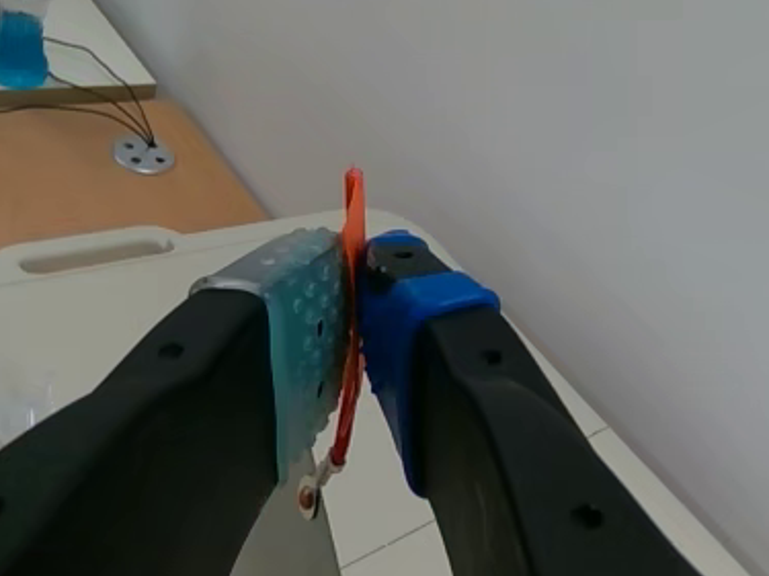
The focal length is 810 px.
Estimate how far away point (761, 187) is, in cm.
56.6
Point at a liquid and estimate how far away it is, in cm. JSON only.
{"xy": [17, 60], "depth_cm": 100.0}
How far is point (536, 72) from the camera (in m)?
0.683
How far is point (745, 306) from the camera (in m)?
0.592
